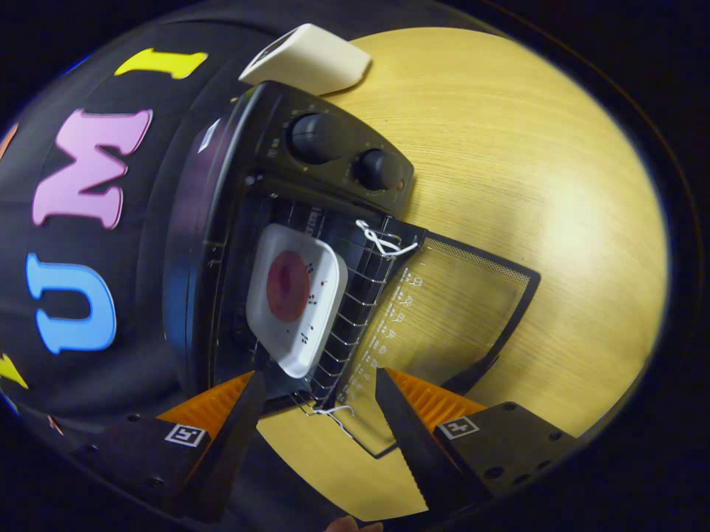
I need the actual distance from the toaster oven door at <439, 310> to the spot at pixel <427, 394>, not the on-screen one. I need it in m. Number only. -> 0.13
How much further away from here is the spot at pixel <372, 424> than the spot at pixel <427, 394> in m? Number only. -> 0.15
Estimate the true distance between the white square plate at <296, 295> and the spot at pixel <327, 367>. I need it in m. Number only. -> 0.10
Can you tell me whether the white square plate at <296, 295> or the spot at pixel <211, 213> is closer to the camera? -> spot at pixel <211, 213>
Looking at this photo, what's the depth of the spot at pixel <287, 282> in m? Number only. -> 0.24
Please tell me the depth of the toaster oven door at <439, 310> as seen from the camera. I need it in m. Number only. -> 0.23
